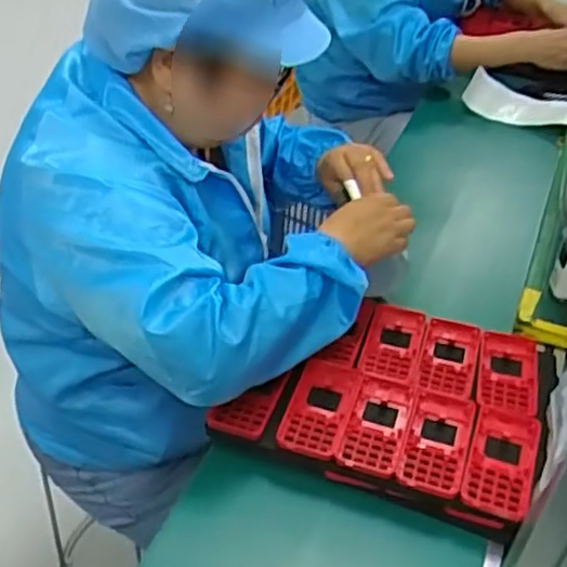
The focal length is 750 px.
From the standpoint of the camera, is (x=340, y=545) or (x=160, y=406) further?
(x=160, y=406)

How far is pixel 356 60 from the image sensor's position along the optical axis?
176.8 centimetres

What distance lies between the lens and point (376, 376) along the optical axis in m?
0.850

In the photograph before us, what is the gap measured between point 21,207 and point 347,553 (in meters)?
0.496

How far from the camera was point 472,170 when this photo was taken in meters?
1.454

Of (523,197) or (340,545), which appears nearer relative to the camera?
(340,545)

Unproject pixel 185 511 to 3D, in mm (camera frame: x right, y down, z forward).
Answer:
(-99, 230, 742)

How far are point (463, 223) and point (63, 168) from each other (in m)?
0.812

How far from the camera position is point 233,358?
706 millimetres

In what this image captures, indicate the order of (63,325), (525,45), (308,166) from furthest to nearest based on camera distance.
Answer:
(525,45) → (308,166) → (63,325)

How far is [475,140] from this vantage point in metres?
1.546

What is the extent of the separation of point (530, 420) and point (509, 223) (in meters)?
0.611

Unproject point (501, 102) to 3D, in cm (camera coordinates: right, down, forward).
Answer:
(46.9, -39.0, 165.3)

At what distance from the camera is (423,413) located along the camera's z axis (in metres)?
0.828

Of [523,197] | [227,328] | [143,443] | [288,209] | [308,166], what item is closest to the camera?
[227,328]

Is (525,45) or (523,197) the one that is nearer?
(523,197)

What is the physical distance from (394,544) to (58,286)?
43.5 cm

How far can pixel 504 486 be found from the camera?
0.756m

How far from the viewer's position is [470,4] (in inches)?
73.14

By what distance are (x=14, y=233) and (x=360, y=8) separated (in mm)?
1182

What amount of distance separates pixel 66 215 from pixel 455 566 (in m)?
0.515

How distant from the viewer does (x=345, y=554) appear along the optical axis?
72.2 centimetres

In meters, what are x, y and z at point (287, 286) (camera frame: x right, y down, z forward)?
(0.004, 0.003, 0.783)
